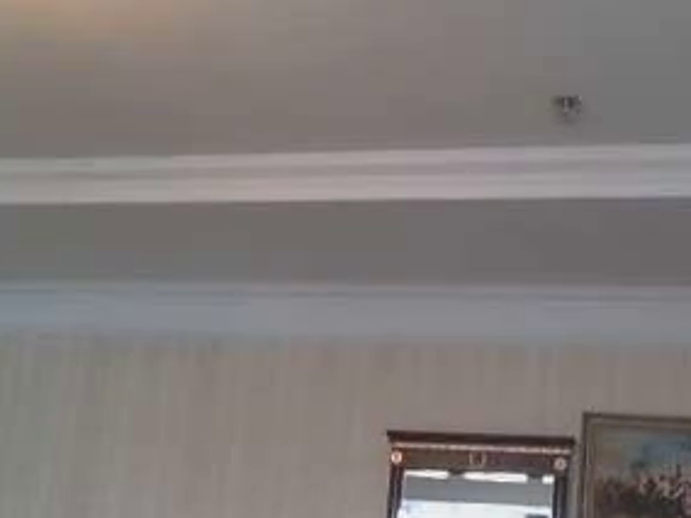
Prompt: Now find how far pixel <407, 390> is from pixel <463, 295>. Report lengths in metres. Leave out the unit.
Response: 0.462

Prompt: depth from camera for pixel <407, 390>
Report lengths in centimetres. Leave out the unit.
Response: 393.4

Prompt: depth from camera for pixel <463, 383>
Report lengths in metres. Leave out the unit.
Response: 3.865

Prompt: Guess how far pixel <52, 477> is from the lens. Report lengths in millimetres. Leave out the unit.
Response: 4321

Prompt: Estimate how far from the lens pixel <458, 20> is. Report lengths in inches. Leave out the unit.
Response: 92.0

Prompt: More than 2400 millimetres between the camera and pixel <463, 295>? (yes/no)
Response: Yes

